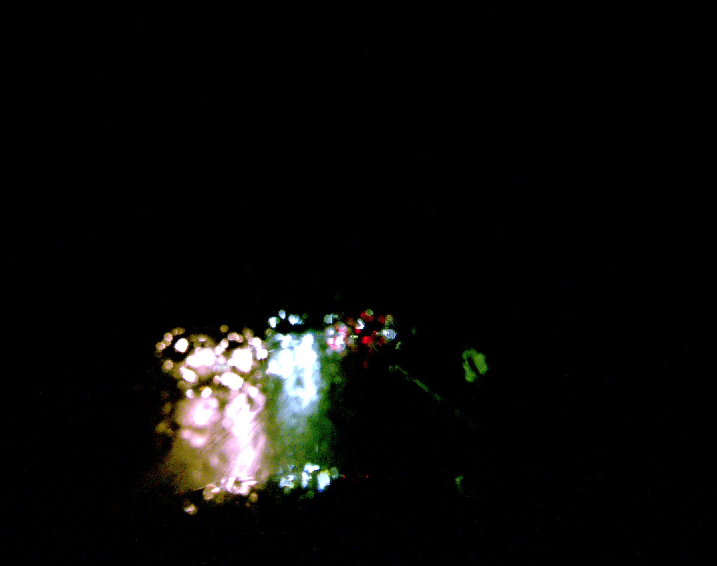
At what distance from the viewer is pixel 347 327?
24428mm

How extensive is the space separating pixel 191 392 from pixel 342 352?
1583cm

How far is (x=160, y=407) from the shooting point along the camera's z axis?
7.04 m

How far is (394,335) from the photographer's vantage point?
33067 mm

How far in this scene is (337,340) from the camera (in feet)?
79.7

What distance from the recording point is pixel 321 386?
972 centimetres

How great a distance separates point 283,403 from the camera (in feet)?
24.9

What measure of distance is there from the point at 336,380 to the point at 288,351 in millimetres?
17752

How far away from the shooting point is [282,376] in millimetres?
11261

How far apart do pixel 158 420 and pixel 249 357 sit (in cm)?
526

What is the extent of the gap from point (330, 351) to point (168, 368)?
11.1m

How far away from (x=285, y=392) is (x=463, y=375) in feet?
13.1

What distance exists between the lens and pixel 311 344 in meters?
28.0

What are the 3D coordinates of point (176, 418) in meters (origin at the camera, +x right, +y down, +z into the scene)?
(-3.06, 2.25, 6.24)

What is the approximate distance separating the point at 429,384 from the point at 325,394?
2.57 metres

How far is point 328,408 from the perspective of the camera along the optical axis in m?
7.03

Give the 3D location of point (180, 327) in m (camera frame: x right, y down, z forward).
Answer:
(-16.32, 3.97, 34.81)

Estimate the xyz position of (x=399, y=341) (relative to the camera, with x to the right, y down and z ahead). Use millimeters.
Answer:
(3099, 4357, 28859)
